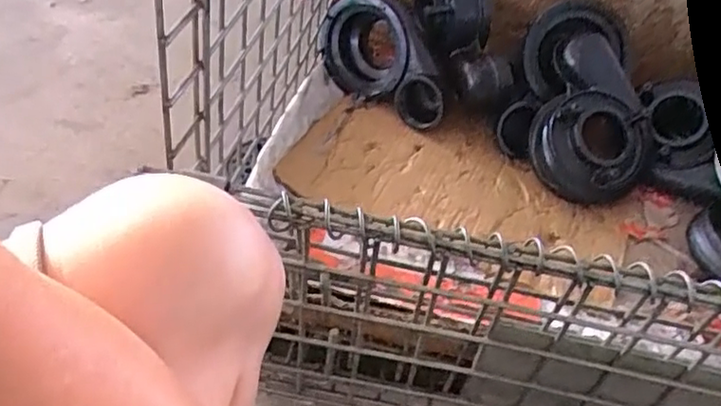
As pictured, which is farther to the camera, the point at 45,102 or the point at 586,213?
the point at 45,102

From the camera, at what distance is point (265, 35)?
1.925 feet

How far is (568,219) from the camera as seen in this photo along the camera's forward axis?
0.758 meters

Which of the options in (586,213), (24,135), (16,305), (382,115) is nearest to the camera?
(16,305)

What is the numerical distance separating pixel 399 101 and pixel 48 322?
669 millimetres

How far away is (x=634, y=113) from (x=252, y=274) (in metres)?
0.598

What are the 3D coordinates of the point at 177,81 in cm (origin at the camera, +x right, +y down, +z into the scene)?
(-12.4, -8.3, 42.3)

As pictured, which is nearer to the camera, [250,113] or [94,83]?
[250,113]

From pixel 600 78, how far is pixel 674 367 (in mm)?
404

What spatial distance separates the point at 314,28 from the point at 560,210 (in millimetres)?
390

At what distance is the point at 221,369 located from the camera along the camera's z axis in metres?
0.332

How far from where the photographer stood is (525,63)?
781 millimetres

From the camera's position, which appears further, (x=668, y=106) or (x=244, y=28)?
(x=668, y=106)

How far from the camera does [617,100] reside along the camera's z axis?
0.745 meters

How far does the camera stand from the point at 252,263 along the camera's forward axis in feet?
1.067

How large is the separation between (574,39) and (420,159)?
0.249m

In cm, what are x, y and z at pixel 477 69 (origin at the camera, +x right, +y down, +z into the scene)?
(15.0, -17.1, 79.8)

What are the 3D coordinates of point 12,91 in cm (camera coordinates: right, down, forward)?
(-67.9, -21.8, 121.7)

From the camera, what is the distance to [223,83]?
51.8 centimetres

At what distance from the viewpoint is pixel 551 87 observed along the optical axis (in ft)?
2.582

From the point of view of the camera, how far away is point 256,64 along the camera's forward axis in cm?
58.8

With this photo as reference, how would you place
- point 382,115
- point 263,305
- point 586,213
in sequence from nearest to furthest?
point 263,305 < point 586,213 < point 382,115

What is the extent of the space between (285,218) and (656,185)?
579mm
